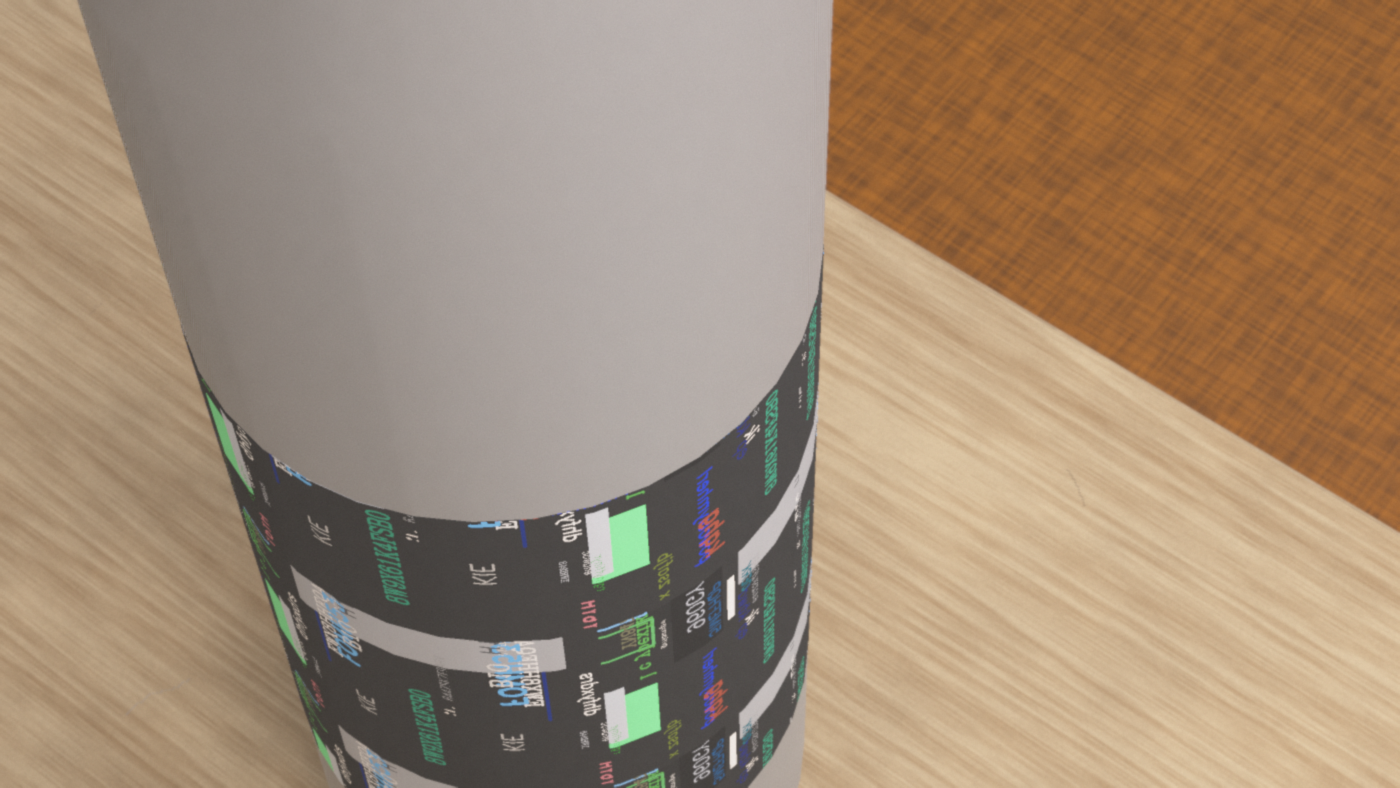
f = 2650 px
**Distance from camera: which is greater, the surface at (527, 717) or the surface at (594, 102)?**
surface at (527, 717)

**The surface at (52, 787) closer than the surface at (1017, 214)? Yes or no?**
Yes.

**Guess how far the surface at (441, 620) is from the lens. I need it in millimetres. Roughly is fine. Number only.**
361

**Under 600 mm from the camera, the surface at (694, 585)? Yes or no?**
Yes.

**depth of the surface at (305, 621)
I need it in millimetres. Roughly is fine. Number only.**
387

